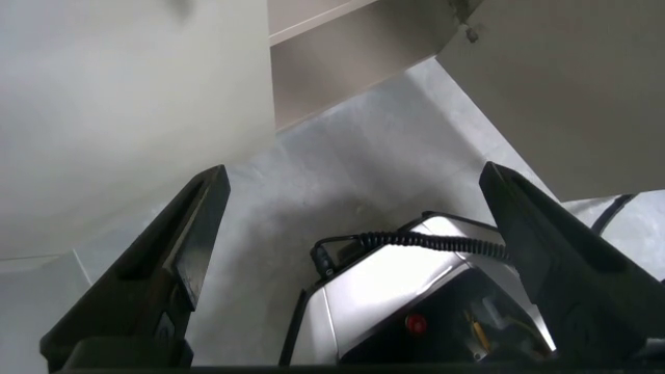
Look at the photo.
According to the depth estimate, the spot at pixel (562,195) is 61.1 cm from the camera.
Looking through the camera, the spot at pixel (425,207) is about 73.8 cm away.
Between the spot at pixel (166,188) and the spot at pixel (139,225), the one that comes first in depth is the spot at pixel (166,188).
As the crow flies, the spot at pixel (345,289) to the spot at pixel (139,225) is 43.1 cm.
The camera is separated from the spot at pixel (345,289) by 46.8 cm.
